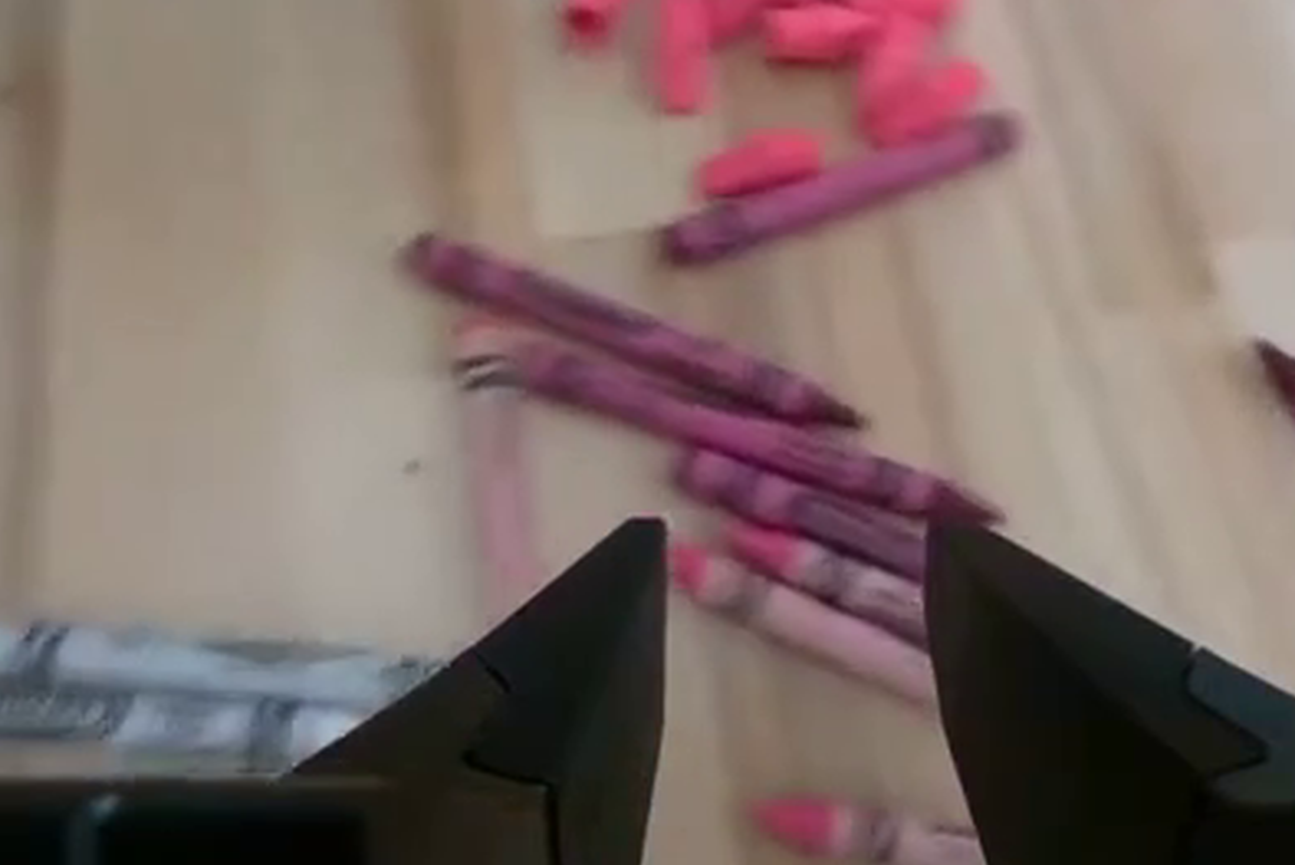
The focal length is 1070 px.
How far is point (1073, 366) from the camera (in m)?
0.21
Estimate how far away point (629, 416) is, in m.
0.20
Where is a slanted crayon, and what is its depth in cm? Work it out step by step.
Pixel: (563, 376)
Edges: (510, 356), (993, 517)
Apparent span = √((993 − 510)² + (517 − 356)²) = 509 px
Physical span ≈ 9.4 cm
Distance = focal length × physical span / apparent span = 1070 × 9.4 / 509 = 19.8 cm
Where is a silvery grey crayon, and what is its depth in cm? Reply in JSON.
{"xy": [139, 659], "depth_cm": 17.1}
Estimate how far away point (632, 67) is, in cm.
22.8
